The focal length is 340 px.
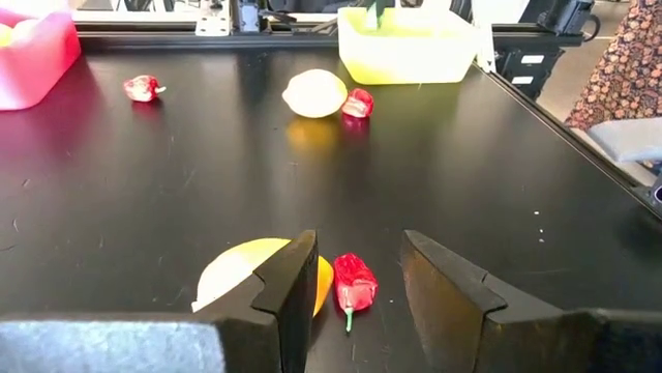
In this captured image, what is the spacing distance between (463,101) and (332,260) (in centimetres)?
31.9

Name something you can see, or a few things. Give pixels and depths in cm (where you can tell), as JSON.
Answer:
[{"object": "lemon", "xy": [243, 271]}, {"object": "red pepper", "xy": [353, 284], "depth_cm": 21.2}]

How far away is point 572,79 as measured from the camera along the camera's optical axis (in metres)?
2.193

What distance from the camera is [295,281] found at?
0.069m

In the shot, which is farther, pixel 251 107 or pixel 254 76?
pixel 254 76

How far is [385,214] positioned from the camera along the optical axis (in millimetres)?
289

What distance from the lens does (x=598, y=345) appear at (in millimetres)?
38

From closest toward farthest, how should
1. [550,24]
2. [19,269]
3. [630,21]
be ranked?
[19,269]
[550,24]
[630,21]

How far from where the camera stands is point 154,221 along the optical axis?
0.872ft

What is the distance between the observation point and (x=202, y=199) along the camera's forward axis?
0.286 metres

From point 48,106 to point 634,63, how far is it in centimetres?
214.7

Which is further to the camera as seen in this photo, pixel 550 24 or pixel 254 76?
pixel 550 24

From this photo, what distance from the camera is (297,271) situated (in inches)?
2.88

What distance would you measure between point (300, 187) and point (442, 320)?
23.9cm

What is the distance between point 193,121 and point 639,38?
1.994 m

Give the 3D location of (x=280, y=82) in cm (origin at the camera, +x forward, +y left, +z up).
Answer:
(45.1, 7.1, 14.4)

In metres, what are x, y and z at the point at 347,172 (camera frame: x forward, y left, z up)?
(0.326, -0.013, 0.016)

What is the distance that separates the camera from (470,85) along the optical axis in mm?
489
